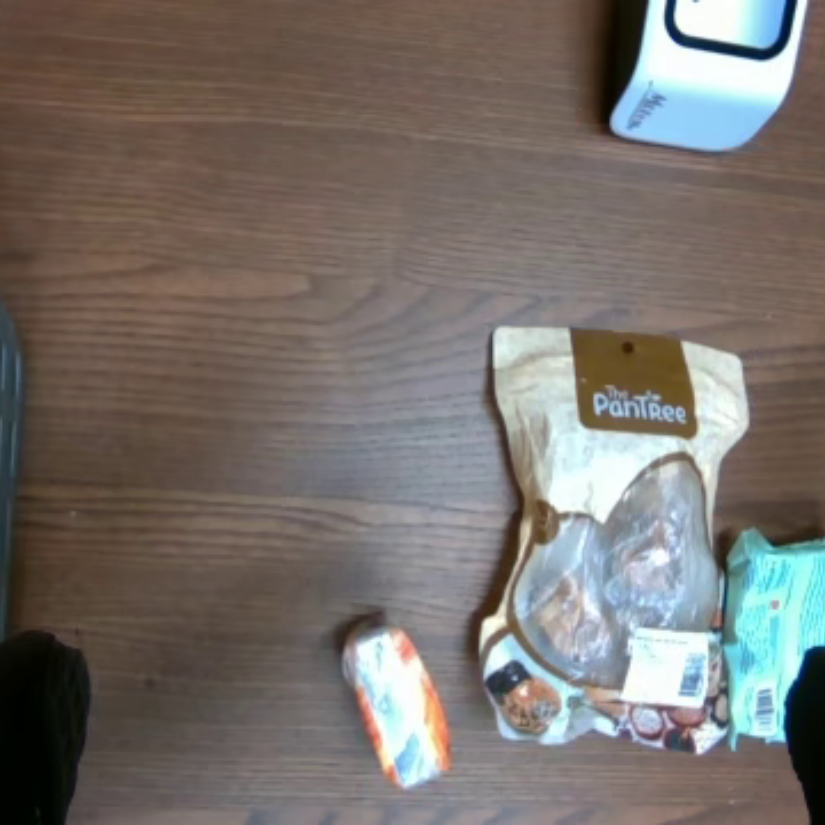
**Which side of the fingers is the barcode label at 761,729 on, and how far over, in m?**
0.18 to the right

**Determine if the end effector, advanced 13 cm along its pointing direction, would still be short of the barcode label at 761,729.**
Yes.

